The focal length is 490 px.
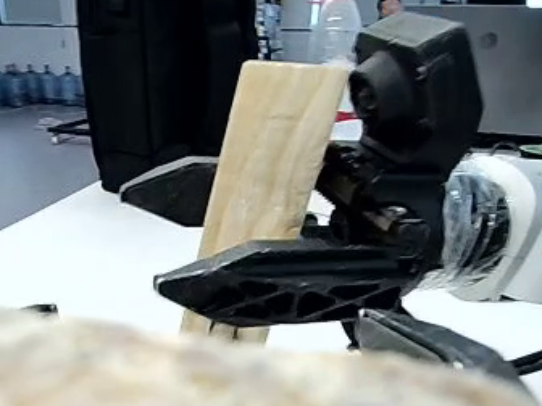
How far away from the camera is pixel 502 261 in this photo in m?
0.209

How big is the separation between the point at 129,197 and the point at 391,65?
104 mm

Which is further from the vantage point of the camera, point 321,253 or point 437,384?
point 321,253

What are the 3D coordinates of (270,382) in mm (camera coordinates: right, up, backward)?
(0, -24, -62)

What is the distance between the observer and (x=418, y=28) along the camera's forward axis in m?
0.173

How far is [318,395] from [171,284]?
8.4 centimetres

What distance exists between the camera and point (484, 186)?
0.686ft

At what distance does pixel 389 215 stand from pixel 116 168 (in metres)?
0.641

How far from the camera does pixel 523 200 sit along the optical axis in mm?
208

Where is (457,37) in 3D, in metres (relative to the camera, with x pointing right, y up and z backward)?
(0.055, 0.048, -0.167)

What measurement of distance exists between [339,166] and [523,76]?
1.025m

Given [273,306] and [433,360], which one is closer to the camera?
[433,360]

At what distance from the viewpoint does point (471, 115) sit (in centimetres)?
17.5

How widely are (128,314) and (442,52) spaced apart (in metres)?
0.366

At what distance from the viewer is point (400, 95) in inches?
6.84

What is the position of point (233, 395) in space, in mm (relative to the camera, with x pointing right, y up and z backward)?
(-5, -24, -58)

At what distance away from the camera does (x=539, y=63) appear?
1.074 meters

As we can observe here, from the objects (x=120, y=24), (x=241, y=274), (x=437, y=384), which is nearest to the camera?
(x=437, y=384)

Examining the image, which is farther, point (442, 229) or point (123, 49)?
point (123, 49)

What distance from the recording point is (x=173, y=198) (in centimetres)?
20.1

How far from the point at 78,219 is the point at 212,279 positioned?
569 mm

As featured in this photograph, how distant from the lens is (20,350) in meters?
0.064

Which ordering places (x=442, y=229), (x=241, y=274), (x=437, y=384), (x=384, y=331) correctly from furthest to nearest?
(x=442, y=229)
(x=241, y=274)
(x=384, y=331)
(x=437, y=384)
